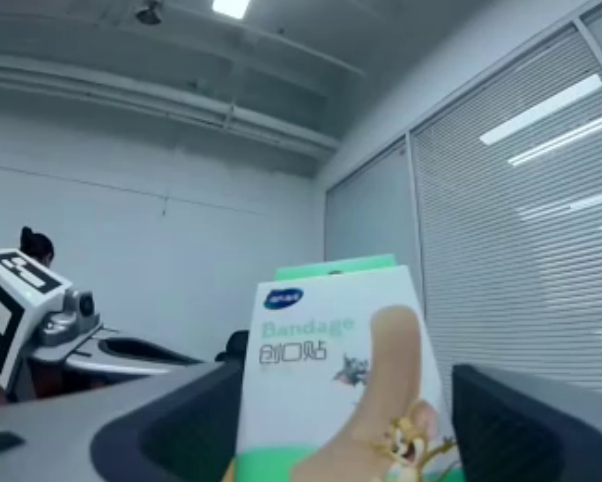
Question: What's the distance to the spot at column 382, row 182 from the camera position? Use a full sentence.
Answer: The spot at column 382, row 182 is at a depth of 1.394 metres.

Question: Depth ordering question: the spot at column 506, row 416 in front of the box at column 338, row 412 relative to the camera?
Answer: yes

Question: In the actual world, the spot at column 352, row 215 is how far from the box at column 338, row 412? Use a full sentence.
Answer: Going straight from the spot at column 352, row 215 to the box at column 338, row 412 covers 1.694 metres.

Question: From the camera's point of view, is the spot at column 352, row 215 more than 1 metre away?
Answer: yes

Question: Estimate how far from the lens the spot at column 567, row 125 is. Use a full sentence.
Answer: The range from the camera to the spot at column 567, row 125 is 0.490 metres.

